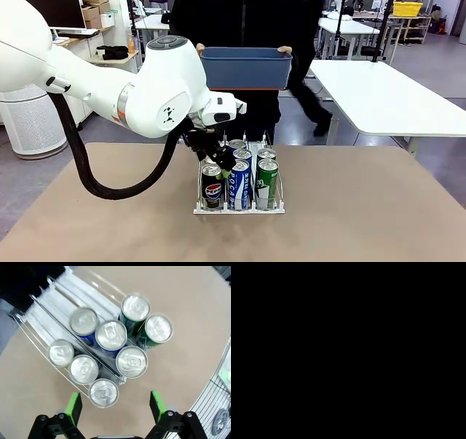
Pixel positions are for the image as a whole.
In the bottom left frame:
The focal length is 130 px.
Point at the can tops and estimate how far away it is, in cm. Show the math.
Location: (111, 335)
Edge pixels: (95, 338), (126, 333)
Apparent size = √((126 - 95)² + (338 - 333)²) = 31 px
Actual size ≈ 5.1 cm
Distance = focal length × actual size / apparent size = 130 × 5.1 / 31 = 21.4 cm
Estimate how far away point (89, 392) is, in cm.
21.6
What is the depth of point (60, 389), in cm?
33.6
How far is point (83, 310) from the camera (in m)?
0.213
